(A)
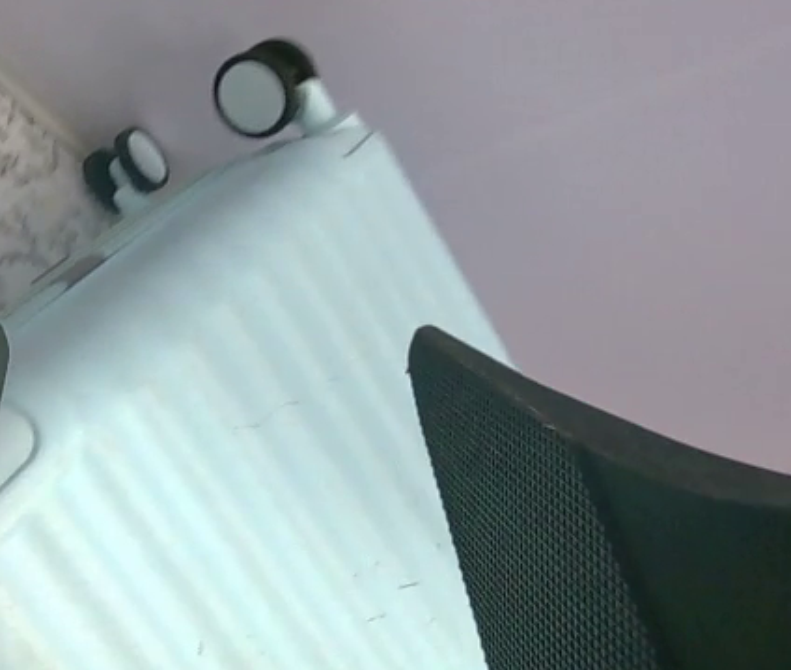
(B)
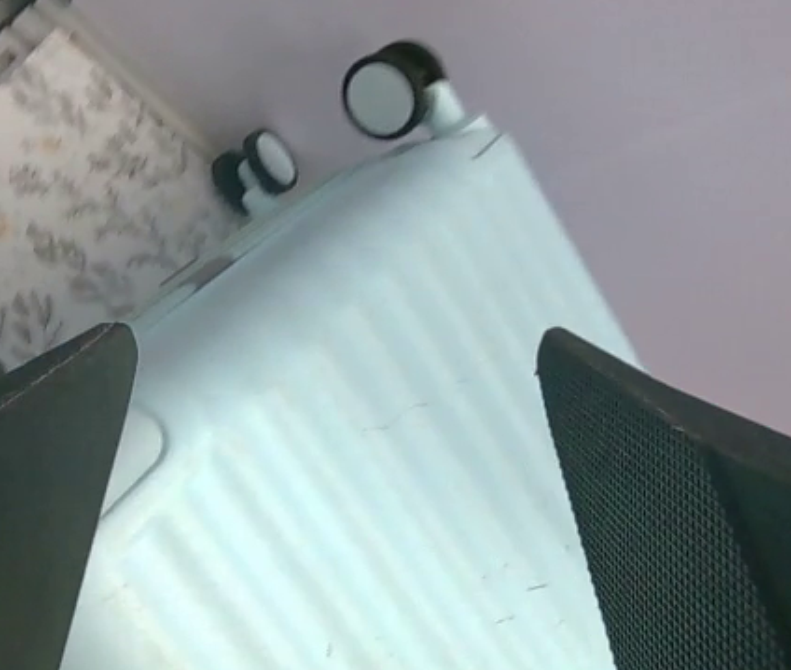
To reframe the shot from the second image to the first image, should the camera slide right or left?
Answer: Right.
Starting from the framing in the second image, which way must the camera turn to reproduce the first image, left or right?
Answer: Right.
